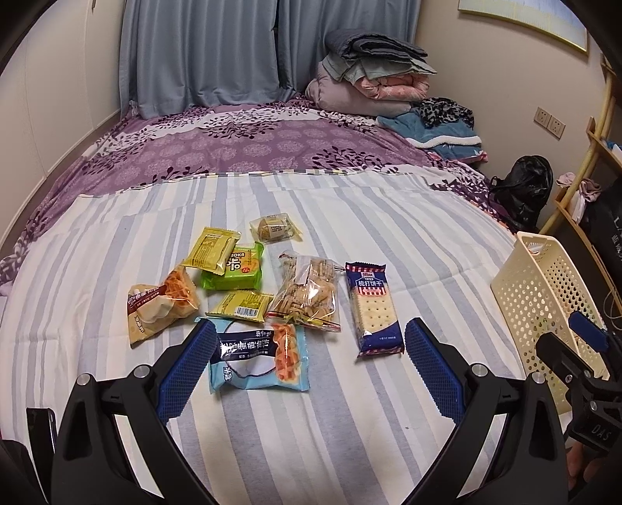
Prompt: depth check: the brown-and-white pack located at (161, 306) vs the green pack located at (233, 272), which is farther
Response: The green pack

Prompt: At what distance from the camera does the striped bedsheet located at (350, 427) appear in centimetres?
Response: 17.6 centimetres

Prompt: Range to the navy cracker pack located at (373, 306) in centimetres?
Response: 25.2 centimetres

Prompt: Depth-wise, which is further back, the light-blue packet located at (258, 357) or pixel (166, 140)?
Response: Pixel (166, 140)

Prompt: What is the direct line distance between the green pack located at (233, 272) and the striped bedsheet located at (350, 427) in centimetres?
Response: 20.5 centimetres

